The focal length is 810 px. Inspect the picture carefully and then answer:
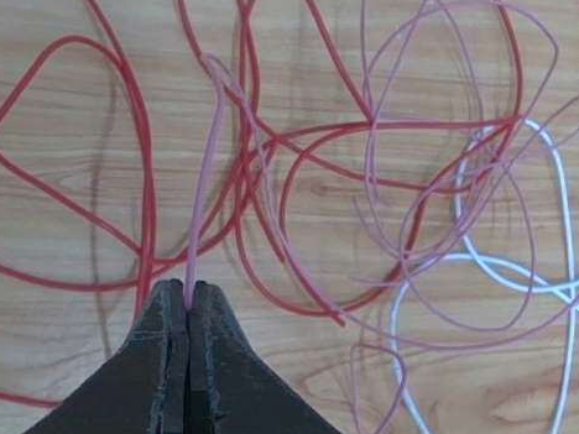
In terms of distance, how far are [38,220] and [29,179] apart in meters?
0.03

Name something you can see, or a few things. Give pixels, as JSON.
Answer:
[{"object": "cables", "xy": [246, 151]}]

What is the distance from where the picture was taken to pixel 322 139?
0.911ft

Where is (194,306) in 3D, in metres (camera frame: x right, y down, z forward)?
(-0.016, 0.014, 0.130)

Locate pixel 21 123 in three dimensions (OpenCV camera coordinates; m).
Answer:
(-0.082, -0.029, 0.237)

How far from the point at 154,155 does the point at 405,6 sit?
0.12 meters

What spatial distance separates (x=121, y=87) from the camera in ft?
0.83

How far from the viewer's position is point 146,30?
257 mm

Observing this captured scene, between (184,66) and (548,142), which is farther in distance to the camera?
(548,142)

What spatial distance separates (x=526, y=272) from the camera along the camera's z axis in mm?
330

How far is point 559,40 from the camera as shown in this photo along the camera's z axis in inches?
13.43

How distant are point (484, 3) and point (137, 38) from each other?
0.467 feet

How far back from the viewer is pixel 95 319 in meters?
0.25

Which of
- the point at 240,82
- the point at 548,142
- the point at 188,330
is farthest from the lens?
the point at 548,142

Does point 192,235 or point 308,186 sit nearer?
point 192,235

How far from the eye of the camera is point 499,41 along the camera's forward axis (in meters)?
0.33

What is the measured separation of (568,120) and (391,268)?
0.10m

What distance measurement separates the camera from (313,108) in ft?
0.94
